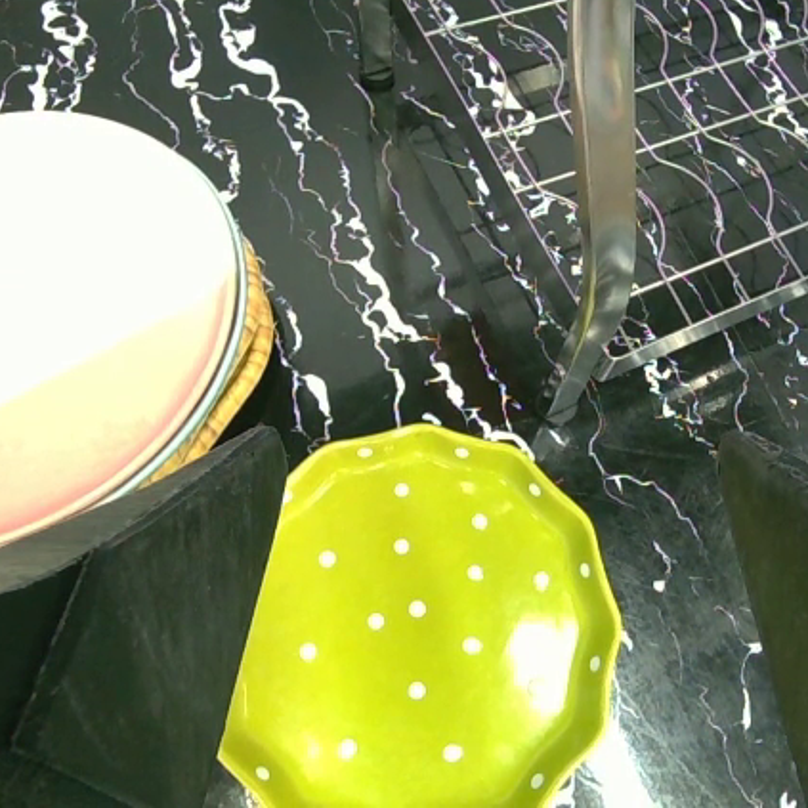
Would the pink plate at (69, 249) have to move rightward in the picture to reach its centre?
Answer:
Yes.
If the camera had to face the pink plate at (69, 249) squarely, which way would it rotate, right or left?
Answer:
Left.
